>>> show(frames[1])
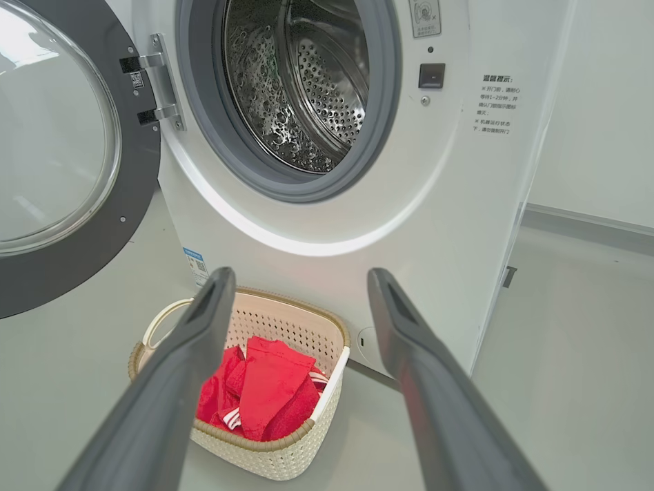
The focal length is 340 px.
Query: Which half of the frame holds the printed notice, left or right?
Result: Right.
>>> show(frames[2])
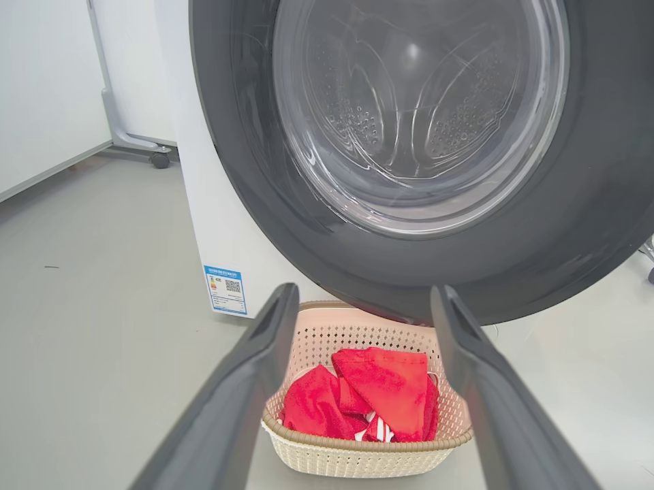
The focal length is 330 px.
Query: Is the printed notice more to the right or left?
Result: Left.
